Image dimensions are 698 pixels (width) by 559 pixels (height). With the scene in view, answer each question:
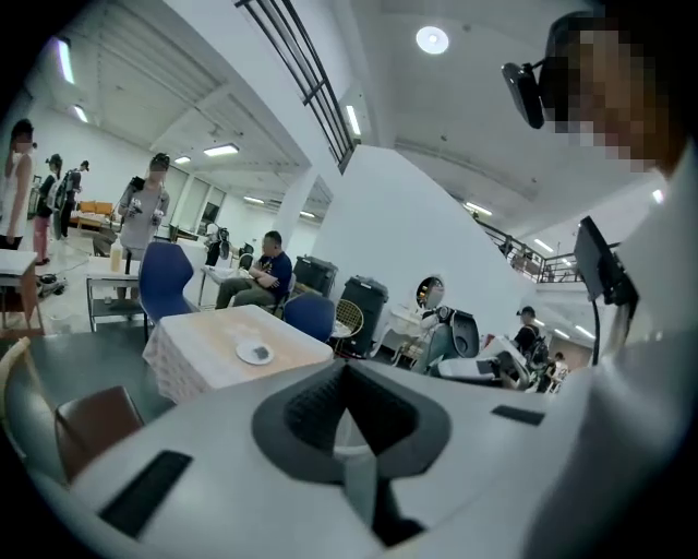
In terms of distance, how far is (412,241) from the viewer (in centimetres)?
261.3

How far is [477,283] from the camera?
7.589 ft

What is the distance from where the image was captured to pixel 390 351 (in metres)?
2.564

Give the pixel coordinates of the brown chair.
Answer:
[96, 420]

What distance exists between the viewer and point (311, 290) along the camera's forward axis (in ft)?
6.866

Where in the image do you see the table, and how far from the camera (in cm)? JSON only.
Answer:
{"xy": [208, 355], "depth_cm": 45.1}

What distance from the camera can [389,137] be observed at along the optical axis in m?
4.219

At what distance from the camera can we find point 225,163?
3.194 meters

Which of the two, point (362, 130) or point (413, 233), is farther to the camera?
point (362, 130)

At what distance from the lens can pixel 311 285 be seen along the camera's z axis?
2258 millimetres

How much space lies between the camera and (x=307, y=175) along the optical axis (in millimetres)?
2167

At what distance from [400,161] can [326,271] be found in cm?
259.4

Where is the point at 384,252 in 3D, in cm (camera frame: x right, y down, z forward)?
(65.1, -45.6, 271.9)

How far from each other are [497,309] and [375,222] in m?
2.627

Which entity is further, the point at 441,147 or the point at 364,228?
the point at 441,147

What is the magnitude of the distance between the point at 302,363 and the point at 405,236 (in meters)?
2.560

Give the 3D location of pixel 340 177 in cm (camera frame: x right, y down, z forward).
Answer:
(-10.3, -203.4, 295.5)

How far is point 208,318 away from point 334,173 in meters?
3.002

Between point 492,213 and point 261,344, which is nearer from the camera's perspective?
point 261,344
